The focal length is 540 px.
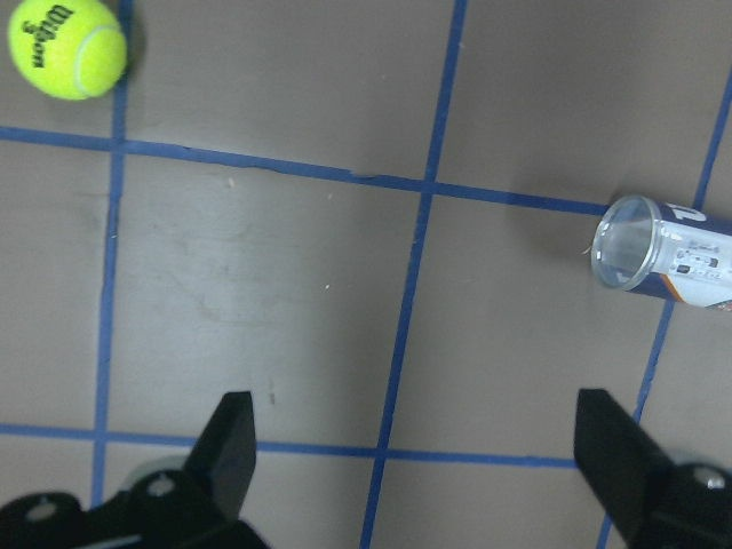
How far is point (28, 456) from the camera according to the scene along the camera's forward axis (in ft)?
1.448

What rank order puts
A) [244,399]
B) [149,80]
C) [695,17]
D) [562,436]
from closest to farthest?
[244,399]
[149,80]
[695,17]
[562,436]

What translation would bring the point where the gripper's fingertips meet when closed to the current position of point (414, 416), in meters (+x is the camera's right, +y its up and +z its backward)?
(0.024, -0.090, -0.318)

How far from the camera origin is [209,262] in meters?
0.425

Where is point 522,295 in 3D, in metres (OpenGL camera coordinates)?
(0.127, -0.020, -0.464)

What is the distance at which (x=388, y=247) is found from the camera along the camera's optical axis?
440 mm

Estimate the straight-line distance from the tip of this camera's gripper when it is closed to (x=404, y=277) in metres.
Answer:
0.290

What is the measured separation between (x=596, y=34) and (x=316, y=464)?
429 mm

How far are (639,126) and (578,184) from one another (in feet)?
0.227

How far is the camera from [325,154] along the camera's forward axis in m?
0.417

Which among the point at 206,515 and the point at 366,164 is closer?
the point at 206,515

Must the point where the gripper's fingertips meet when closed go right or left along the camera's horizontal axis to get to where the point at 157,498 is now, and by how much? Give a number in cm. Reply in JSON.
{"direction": "left", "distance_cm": 5.0}

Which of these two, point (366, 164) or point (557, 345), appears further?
point (557, 345)

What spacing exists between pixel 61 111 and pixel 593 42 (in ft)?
1.338

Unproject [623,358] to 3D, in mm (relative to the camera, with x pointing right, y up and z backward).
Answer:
(228, -79, -491)

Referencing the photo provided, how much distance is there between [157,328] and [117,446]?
0.363ft

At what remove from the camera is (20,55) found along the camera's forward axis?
326 mm

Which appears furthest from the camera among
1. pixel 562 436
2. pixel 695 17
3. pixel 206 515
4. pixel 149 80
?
pixel 562 436

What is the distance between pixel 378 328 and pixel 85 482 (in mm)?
281

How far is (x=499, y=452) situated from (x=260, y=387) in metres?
0.228

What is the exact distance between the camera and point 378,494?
491 millimetres

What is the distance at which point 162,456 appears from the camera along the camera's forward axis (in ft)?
1.499

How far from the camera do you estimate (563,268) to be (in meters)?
0.463

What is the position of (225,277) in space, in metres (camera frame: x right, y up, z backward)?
(-0.120, -0.004, -0.429)

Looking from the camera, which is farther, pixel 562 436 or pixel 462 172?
pixel 562 436

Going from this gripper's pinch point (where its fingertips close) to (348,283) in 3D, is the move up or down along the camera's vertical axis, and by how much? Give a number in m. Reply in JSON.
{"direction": "up", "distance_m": 0.030}

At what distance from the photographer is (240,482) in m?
0.130
